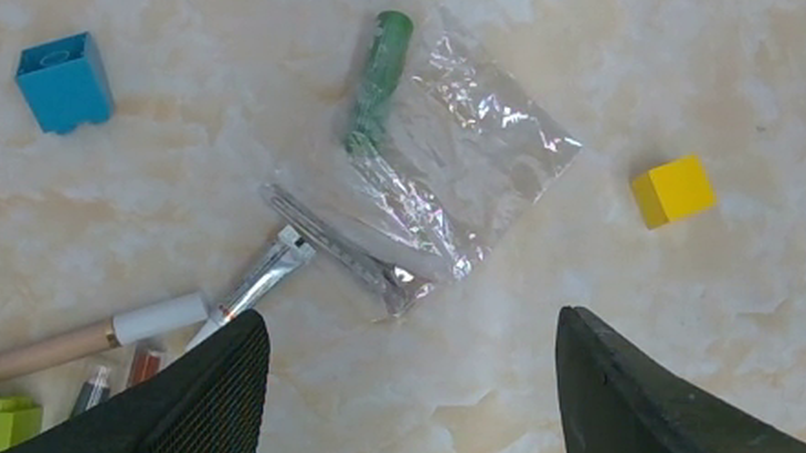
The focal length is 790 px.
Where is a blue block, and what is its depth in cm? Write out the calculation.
Location: (63, 84)
Endpoints: (24, 97), (105, 73)
Span in pixels = sqrt((105 - 24)^2 + (97 - 73)^2) = 84 px
Actual span ≈ 3.6 cm
Depth = focal length * actual span / span in pixels = 790 * 3.6 / 84 = 33.9 cm
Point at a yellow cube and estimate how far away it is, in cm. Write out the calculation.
Location: (671, 190)
Endpoints: (637, 204), (707, 178)
Span in pixels = sqrt((707 - 637)^2 + (204 - 178)^2) = 75 px
Actual span ≈ 3.3 cm
Depth = focal length * actual span / span in pixels = 790 * 3.3 / 75 = 34.8 cm
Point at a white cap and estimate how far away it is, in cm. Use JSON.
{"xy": [161, 316], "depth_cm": 34.3}
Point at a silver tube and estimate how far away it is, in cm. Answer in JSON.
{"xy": [253, 280], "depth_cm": 35.1}
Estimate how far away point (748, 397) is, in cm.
36.6
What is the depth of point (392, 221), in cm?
36.7
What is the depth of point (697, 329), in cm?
37.0
